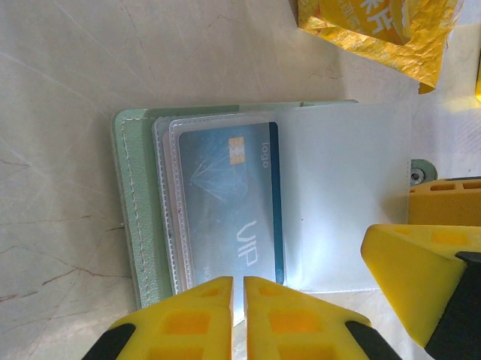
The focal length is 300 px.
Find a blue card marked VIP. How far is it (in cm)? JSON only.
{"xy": [229, 164], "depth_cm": 12.1}
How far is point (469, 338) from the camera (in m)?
0.09
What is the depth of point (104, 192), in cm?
10.0
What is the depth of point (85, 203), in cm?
9.6
